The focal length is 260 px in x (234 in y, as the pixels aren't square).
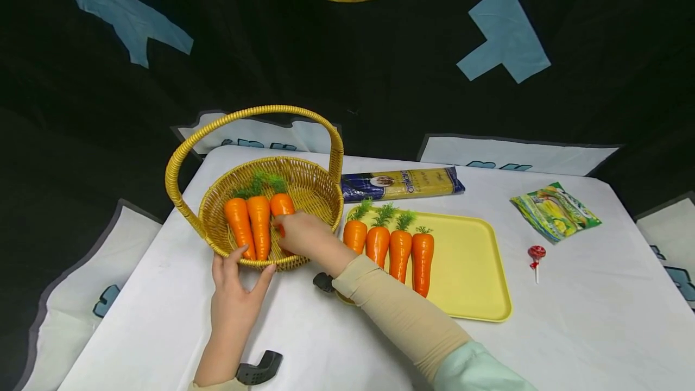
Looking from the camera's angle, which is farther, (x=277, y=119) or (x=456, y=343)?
(x=277, y=119)

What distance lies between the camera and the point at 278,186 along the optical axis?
0.559 meters

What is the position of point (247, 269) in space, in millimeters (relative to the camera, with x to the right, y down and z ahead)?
(-195, 152, 480)

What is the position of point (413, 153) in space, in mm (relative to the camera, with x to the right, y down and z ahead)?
(144, -112, 643)

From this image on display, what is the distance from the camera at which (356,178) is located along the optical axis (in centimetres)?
59.9

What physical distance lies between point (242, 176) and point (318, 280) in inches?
11.35

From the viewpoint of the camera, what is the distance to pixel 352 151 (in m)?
0.648

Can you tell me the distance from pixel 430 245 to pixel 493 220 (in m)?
0.187

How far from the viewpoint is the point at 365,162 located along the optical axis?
661 millimetres

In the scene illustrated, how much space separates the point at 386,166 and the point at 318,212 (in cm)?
22.6

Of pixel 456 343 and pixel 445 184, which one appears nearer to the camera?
pixel 456 343

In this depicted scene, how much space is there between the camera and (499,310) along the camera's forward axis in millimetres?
452

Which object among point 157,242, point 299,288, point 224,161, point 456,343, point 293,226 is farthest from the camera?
point 224,161

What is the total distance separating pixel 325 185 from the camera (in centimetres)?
56.4

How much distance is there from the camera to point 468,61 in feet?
1.420

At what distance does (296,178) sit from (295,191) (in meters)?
0.032

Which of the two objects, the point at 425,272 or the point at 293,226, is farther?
the point at 425,272

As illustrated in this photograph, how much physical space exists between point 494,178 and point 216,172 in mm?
663

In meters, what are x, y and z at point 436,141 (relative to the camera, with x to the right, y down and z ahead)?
(0.184, -0.136, 0.598)

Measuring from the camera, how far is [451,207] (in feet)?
1.949

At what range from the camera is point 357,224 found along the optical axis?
507 mm

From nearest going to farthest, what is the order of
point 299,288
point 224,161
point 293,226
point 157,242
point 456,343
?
point 456,343 < point 293,226 < point 299,288 < point 157,242 < point 224,161

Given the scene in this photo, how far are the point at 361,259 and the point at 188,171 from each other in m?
0.492
